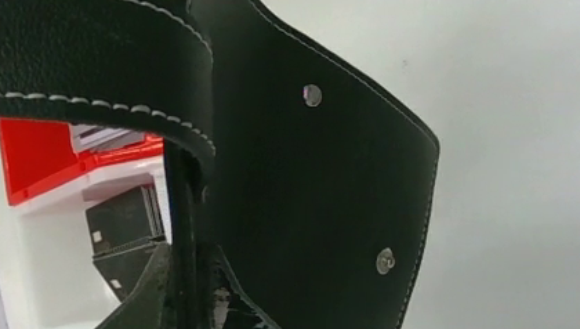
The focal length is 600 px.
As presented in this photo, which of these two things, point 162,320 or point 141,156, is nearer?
point 162,320

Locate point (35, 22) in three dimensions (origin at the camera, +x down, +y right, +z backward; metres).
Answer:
(-0.018, -0.033, -0.073)

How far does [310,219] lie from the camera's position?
175mm

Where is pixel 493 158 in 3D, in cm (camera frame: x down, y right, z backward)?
(-0.3, 10.8, -34.3)

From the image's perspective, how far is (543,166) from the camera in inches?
12.97

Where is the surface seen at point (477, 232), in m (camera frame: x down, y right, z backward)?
(0.038, 0.102, -0.349)

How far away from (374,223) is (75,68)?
0.144 meters

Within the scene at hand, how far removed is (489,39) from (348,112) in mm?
184

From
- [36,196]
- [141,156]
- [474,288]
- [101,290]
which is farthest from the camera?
[101,290]

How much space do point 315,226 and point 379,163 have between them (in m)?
0.039

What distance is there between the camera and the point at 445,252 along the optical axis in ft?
1.178

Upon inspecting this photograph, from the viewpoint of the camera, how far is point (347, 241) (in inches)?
7.52

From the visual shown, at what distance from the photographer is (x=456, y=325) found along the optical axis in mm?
357

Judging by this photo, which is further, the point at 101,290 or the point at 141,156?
the point at 101,290

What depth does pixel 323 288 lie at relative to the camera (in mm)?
182

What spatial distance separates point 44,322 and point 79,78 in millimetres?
477

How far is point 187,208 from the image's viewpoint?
0.111 meters

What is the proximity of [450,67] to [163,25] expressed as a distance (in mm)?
292

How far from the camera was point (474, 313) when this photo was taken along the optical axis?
13.80 inches

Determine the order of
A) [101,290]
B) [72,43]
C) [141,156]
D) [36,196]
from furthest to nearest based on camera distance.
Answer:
1. [101,290]
2. [36,196]
3. [141,156]
4. [72,43]

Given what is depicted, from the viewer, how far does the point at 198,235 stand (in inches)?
4.94

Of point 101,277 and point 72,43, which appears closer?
point 72,43

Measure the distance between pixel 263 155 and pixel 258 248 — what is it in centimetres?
2.4
